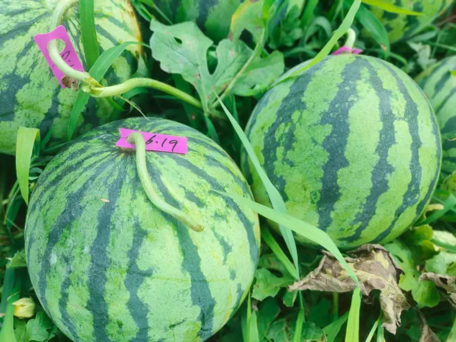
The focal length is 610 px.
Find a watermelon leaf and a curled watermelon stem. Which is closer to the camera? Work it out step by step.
Watermelon leaf: at (194, 64), depth: about 70.1 cm
Curled watermelon stem: at (141, 84), depth: about 60.6 cm
Compare the depths: 60.6 < 70.1
Answer: curled watermelon stem
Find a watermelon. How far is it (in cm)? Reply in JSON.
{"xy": [348, 148], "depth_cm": 59.1}
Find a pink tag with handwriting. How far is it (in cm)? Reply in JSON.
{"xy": [155, 142], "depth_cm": 57.6}
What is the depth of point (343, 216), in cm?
61.2
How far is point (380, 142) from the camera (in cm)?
58.9
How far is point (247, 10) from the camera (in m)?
0.679
